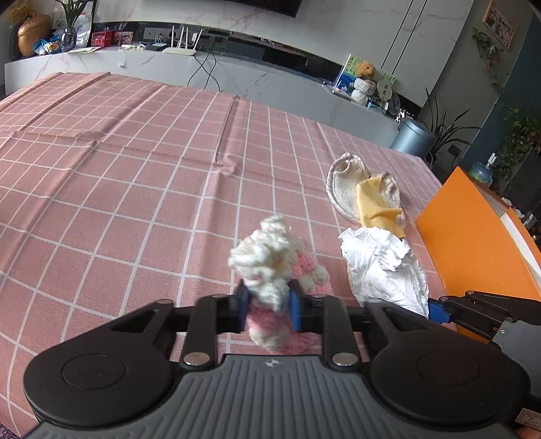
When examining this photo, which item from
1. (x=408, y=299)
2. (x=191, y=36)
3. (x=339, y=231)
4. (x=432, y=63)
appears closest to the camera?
(x=408, y=299)

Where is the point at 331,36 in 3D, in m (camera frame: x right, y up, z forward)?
(0.396, 1.245, 1.284)

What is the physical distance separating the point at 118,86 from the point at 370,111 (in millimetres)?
1490

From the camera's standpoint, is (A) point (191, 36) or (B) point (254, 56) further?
(B) point (254, 56)

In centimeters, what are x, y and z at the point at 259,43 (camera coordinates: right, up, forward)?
(-7.8, 119.3, 133.8)

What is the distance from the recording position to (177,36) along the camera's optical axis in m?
1.203

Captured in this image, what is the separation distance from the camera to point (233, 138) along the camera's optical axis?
35.4 centimetres

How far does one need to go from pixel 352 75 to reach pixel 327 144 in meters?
1.405

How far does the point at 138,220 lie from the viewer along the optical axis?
0.664 feet

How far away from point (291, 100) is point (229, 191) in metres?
1.351

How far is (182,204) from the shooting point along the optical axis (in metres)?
0.233

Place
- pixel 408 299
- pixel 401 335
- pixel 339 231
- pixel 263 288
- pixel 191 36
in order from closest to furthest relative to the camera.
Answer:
pixel 401 335
pixel 263 288
pixel 408 299
pixel 339 231
pixel 191 36

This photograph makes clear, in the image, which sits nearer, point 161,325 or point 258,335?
point 161,325

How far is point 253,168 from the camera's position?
1.024 feet

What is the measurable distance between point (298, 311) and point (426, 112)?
2.202 m

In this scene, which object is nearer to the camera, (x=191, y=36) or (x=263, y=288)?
(x=263, y=288)

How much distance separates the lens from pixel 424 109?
1.608m

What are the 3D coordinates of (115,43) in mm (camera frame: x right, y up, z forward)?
(-1098, 1291, 1166)

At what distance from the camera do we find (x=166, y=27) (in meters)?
1.177

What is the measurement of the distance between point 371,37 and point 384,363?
6.233 feet

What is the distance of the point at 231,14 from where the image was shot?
46.01 inches

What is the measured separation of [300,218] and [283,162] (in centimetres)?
11.0

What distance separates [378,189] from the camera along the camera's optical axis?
1.194ft
